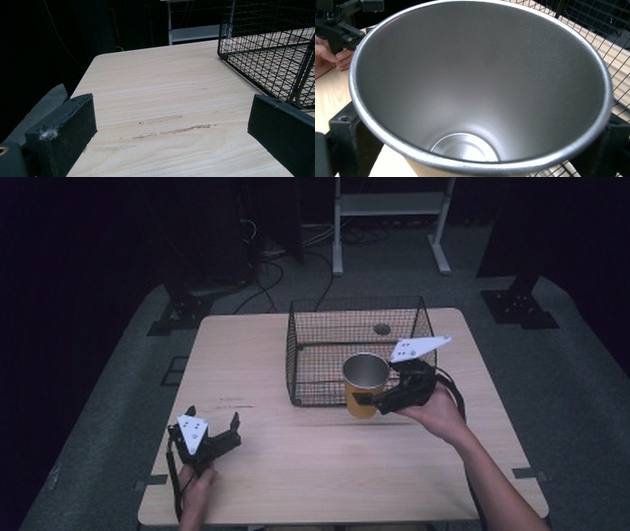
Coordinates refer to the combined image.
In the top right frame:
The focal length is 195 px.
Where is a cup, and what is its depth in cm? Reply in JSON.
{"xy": [482, 91], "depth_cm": 11.6}
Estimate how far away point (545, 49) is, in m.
0.078
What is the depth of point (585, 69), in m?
0.062
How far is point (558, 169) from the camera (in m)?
0.244
